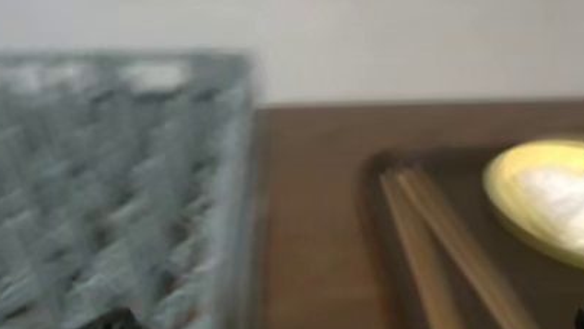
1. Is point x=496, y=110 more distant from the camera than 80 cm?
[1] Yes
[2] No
[2] No
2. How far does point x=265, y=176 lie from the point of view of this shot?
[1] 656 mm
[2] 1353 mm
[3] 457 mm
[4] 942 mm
[3] 457 mm
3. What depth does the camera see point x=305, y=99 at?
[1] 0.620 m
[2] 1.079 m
[1] 0.620 m
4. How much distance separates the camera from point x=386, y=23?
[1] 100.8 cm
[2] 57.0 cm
[2] 57.0 cm
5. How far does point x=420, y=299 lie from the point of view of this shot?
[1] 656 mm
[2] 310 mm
[2] 310 mm
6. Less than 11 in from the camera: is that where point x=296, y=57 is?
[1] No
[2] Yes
[1] No
